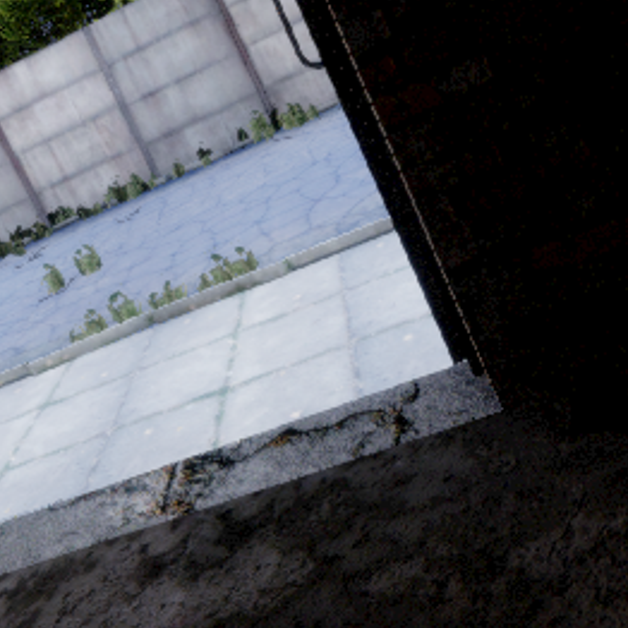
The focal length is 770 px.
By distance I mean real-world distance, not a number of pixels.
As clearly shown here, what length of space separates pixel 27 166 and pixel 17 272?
3.66m

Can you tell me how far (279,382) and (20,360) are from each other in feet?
14.5

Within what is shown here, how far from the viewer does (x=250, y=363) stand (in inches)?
239

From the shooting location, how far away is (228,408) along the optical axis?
18.1 feet

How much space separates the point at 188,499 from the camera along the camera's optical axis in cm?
230

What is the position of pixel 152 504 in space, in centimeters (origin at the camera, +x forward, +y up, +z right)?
(236, -57, -50)

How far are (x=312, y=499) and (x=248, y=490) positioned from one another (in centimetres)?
23

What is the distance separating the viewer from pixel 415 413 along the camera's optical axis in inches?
88.6

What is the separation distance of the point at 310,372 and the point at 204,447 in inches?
35.8

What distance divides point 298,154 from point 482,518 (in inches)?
450

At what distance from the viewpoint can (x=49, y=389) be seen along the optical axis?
291 inches

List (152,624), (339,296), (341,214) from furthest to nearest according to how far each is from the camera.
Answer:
(341,214) > (339,296) > (152,624)

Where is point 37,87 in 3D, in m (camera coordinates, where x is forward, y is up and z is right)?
(15.86, 5.01, -6.14)

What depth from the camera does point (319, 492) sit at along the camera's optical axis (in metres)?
2.10

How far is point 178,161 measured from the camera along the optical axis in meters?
16.5

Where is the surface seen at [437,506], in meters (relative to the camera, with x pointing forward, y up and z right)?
(1.88, -0.43, 0.26)

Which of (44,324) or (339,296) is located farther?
(44,324)

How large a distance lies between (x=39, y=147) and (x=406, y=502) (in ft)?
53.6

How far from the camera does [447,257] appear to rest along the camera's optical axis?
195 centimetres

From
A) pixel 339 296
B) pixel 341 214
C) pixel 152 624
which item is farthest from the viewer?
pixel 341 214

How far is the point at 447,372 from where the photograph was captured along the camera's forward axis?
7.80 ft

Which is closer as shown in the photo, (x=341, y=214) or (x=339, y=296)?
(x=339, y=296)
